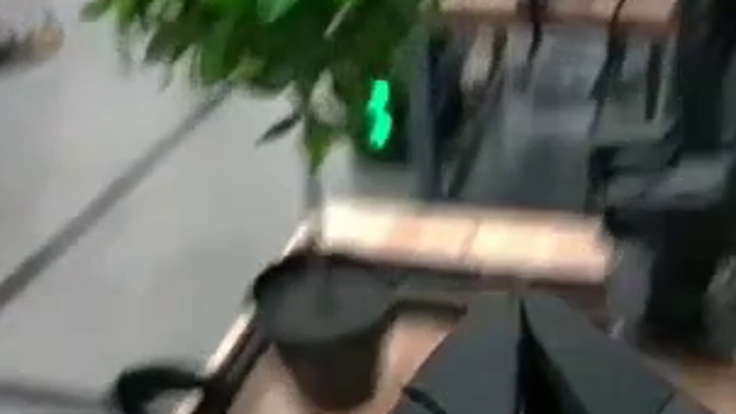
### Which is nearer in depth, pixel x=269, y=217 or pixel x=525, y=239?
pixel x=525, y=239

### Q: distance between pixel x=108, y=364 and pixel x=366, y=393?
roughly 1.63 m

### Report the depth value at pixel x=495, y=403.
roughly 0.07 m

